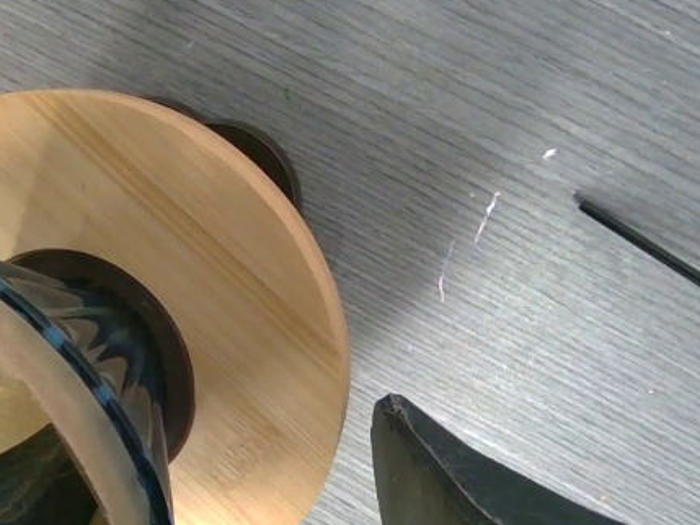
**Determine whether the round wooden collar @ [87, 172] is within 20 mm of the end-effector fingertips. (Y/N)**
N

